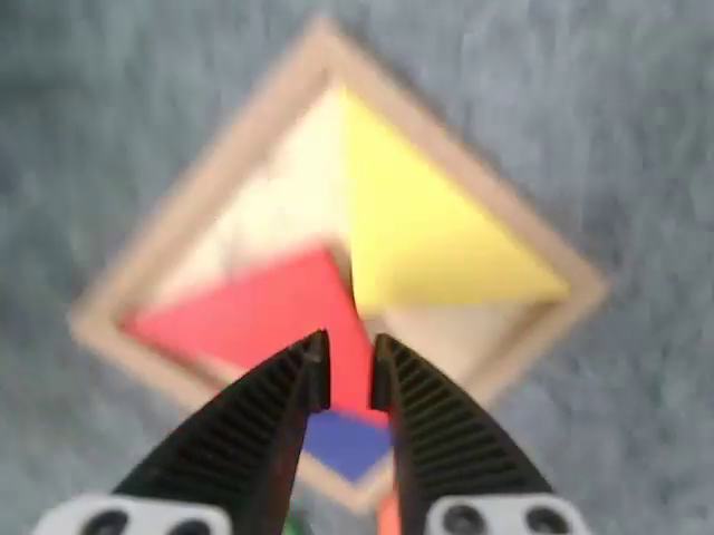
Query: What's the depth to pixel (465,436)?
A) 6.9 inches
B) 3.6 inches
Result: B
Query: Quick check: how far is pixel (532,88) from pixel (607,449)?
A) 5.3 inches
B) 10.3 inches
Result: A
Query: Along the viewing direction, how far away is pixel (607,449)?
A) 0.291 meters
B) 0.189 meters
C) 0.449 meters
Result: B
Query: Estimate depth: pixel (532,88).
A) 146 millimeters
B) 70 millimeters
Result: A
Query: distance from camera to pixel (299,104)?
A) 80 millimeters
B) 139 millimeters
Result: B
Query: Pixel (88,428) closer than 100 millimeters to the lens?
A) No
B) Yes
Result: A
